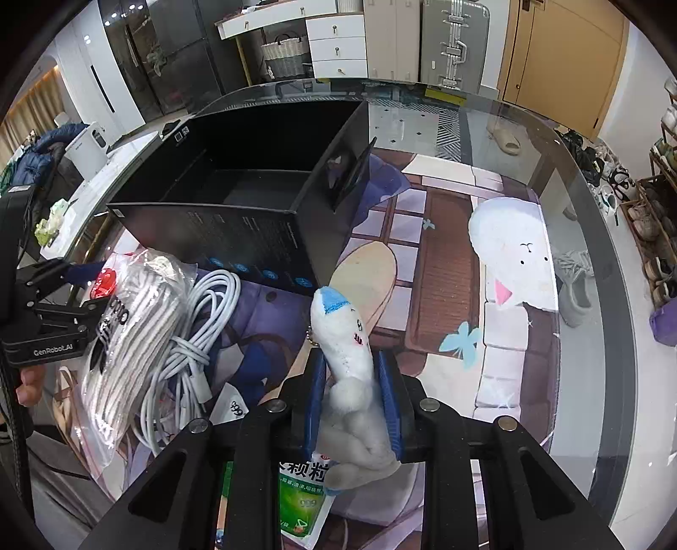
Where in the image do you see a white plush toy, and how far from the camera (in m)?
(342, 338), 0.108 m

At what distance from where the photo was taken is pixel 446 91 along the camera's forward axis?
0.342 metres

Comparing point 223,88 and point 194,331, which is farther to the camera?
point 223,88

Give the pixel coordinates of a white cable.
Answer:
(191, 338)

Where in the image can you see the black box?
(253, 202)

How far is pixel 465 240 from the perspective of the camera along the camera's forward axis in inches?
6.72

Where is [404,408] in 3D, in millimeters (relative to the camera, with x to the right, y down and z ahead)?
(17, 36, 75)

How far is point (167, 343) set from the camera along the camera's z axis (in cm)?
11.1

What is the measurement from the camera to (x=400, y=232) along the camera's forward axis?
17.6 centimetres

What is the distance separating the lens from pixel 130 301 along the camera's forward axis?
9.6cm

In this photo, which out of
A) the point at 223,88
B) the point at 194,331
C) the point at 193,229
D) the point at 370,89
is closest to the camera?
the point at 193,229

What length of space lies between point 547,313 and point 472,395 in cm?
8.2

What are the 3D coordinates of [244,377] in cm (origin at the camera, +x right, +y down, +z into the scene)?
(-6.2, 4.9, 13.7)

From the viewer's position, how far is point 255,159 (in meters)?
0.208

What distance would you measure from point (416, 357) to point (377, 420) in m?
0.054

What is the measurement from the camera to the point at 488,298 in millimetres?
149

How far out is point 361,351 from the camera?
109mm

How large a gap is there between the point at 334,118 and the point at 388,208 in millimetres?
81

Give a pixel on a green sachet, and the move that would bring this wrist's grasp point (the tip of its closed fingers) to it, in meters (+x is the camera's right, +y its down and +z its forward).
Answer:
(301, 503), offset (-0.025, 0.066, -0.035)

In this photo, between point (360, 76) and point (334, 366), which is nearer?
point (334, 366)

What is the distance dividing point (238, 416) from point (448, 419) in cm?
10.3
